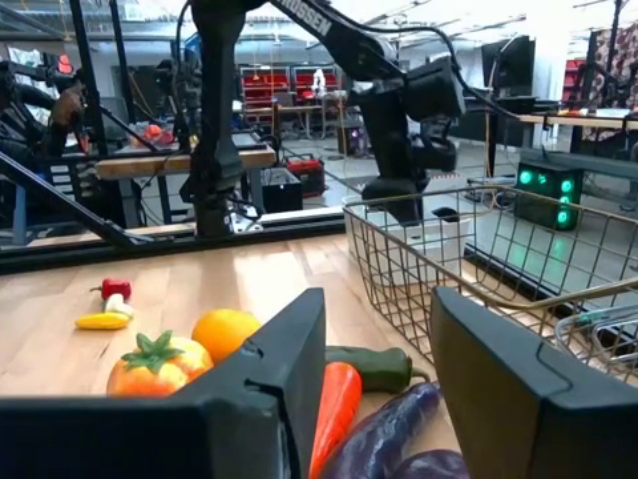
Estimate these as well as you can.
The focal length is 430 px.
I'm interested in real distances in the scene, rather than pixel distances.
> Between pixel column 545, row 84 and pixel column 152, row 385, what's the distance?
4.47m
> From where the camera stands, is pixel column 499, row 128 or pixel column 152, row 385 closer?
Pixel column 152, row 385
> How far back from the lens is pixel column 511, row 289?
0.58m
